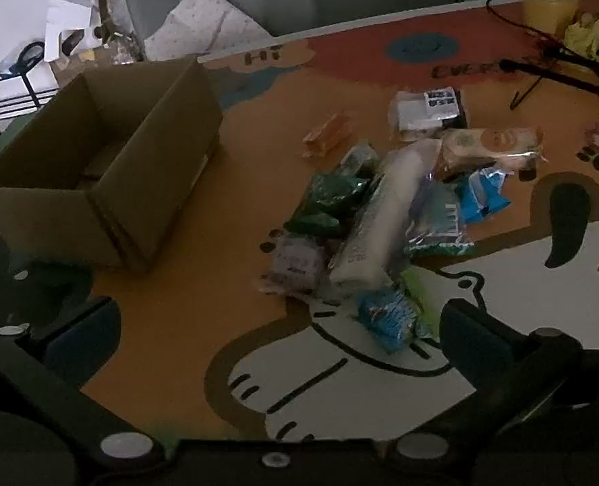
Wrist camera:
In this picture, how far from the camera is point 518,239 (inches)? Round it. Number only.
14

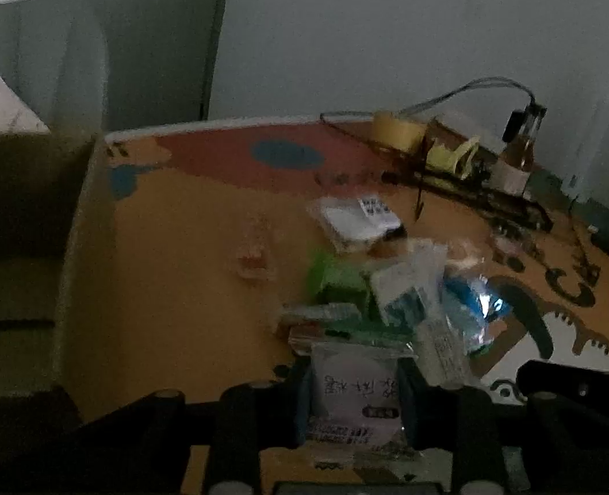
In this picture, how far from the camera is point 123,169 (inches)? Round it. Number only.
17

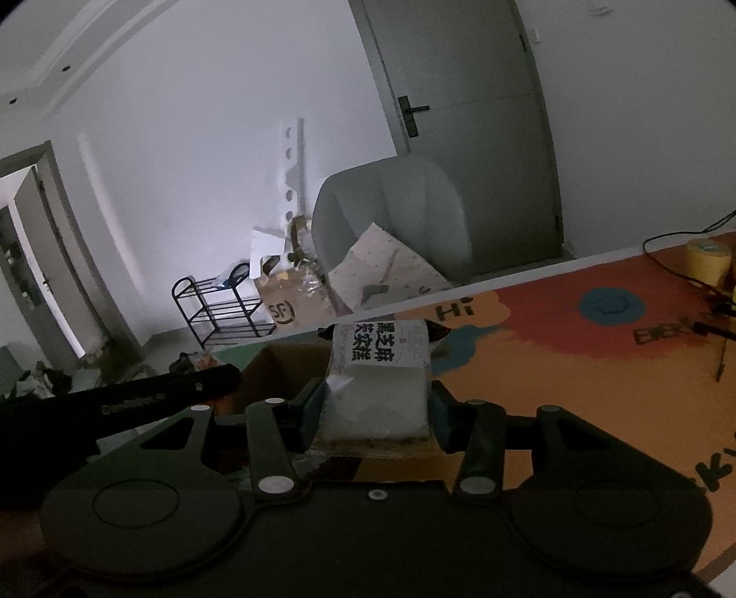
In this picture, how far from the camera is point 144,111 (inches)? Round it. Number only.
63

